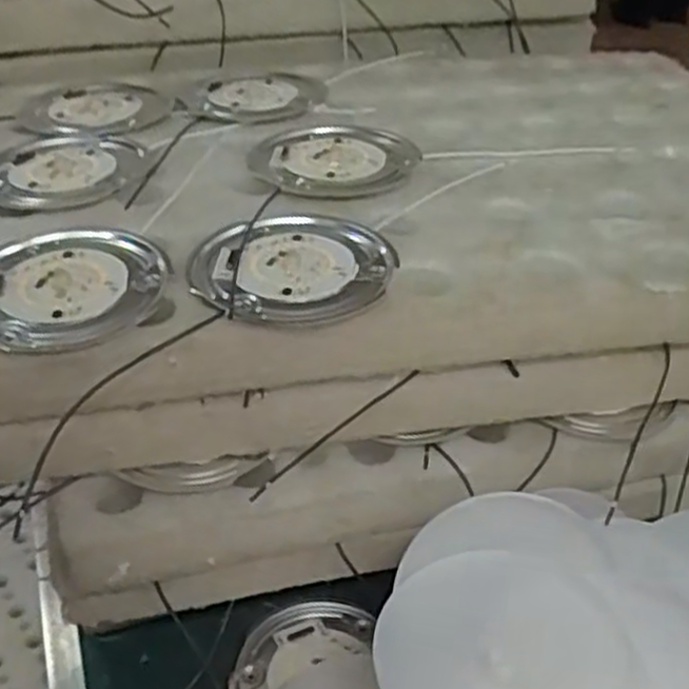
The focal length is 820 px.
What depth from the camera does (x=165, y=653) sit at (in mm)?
471

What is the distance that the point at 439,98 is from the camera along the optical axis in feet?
2.04

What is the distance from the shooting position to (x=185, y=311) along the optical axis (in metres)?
0.40

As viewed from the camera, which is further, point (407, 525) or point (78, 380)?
point (407, 525)

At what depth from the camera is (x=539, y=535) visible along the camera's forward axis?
40.4cm

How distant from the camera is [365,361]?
1.346ft

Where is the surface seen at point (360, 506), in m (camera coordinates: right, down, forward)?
(0.009, 0.086, 0.431)

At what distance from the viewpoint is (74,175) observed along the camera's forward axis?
50.6cm

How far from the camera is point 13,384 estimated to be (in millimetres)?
379

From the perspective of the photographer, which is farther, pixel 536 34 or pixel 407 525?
pixel 536 34

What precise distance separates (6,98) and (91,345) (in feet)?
1.09

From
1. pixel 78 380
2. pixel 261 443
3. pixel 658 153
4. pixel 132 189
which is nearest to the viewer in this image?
pixel 78 380

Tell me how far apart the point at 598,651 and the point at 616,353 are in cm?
16.6

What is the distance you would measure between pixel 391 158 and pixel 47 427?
0.916ft

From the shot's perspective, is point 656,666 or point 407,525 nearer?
point 656,666

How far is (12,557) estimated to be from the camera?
136.3cm

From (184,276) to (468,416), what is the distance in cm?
16.8

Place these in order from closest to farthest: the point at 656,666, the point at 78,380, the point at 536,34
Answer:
1. the point at 656,666
2. the point at 78,380
3. the point at 536,34

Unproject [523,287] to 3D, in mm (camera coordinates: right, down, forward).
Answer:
(93, -29, 435)

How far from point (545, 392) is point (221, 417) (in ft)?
0.58

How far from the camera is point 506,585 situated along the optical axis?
0.38m

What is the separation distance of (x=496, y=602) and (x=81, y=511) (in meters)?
0.21

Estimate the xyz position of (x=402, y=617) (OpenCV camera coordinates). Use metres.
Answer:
(0.027, 0.127, 0.372)
